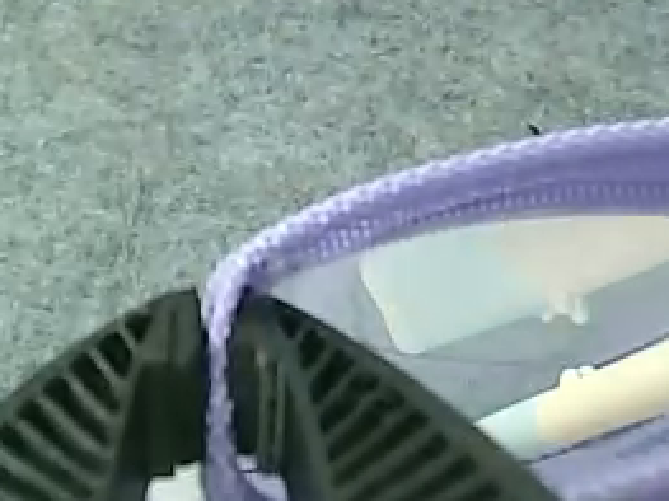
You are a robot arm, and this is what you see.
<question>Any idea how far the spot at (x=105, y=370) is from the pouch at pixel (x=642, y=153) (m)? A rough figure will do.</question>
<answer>Roughly 0.08 meters</answer>
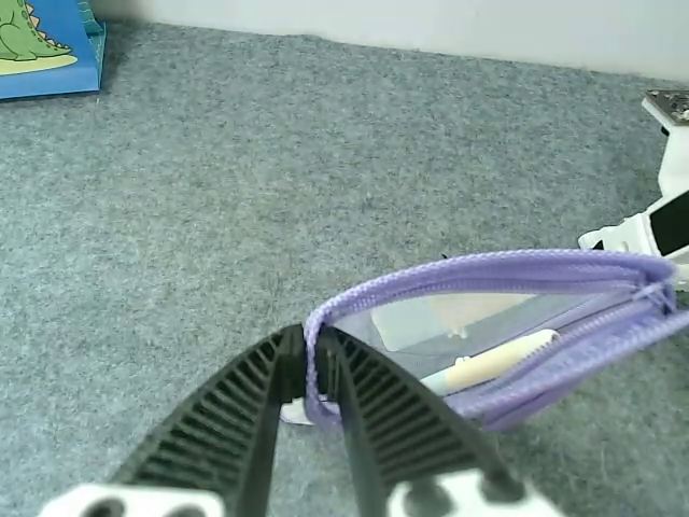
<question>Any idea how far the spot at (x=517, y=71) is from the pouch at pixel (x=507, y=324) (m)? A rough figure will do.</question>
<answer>Roughly 0.39 meters</answer>
